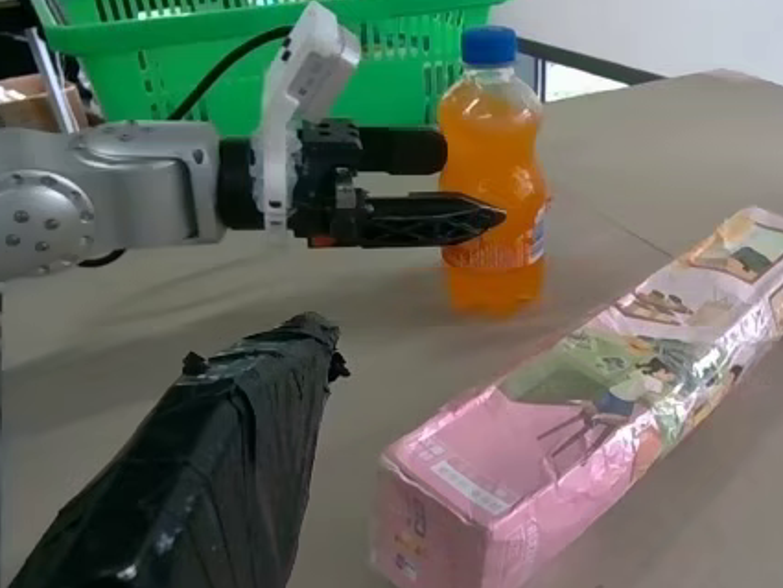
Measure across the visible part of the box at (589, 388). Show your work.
Real size ≈ 5.6 cm
Endpoints: (553, 347), (654, 462)
Apparent size = √((654 − 553)² + (462 − 347)²) = 153 px
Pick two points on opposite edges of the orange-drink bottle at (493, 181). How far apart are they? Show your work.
Real size ≈ 14.7 cm
Endpoints: (490, 28), (497, 313)
Apparent size = √((497 − 490)² + (313 − 28)²) = 285 px
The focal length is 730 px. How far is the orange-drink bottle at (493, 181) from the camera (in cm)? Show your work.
Depth = focal length × real size ÷ apparent size = 730 × 14.7 ÷ 285 = 37.7 cm
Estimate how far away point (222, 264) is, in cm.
44.5
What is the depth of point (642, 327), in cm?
29.7
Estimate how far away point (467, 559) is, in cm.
21.4
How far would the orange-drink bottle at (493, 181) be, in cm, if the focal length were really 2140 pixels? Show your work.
Depth = focal length × real size ÷ apparent size = 2140 × 14.7 ÷ 285 = 110.4 cm
